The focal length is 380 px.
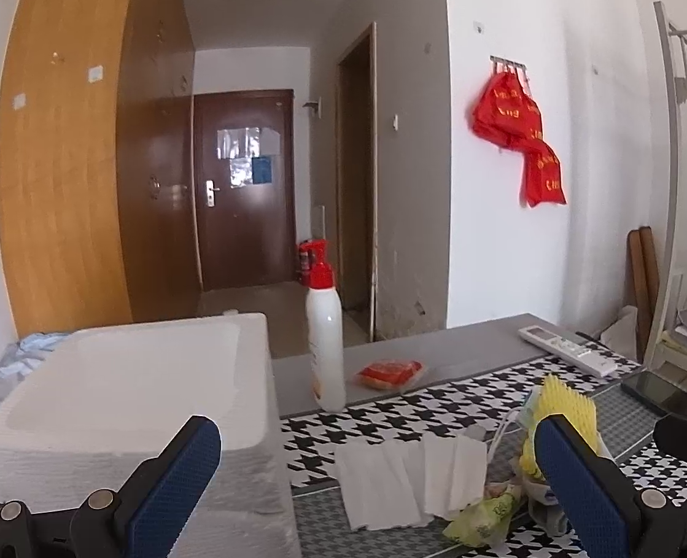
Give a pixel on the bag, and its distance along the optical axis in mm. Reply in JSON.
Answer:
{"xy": [482, 513], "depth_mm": 221}

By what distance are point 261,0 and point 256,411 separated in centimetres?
318.7

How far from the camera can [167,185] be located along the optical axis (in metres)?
2.193

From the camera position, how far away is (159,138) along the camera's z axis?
1.901 meters

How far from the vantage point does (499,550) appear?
0.216 m

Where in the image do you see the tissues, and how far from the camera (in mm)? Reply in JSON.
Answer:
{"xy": [411, 473], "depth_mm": 317}

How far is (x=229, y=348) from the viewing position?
240 mm

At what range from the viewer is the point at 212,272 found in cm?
376.3

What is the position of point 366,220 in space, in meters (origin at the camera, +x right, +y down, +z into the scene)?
(0.164, -0.429, 2.760)

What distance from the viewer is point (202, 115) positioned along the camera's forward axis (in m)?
3.385

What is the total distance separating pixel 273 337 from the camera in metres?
2.559

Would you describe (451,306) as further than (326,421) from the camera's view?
Yes

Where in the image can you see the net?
(570, 399)

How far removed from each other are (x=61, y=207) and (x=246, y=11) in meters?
2.414

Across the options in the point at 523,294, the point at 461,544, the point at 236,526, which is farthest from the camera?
the point at 523,294

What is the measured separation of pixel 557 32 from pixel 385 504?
2096 mm

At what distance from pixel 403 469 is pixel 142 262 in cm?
155.3

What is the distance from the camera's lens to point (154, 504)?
0.219 feet

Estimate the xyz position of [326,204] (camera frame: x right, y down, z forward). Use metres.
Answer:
(-0.156, -0.653, 3.286)

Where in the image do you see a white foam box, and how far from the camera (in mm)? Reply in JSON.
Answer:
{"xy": [141, 427], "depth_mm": 148}

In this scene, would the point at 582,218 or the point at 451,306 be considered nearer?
the point at 451,306
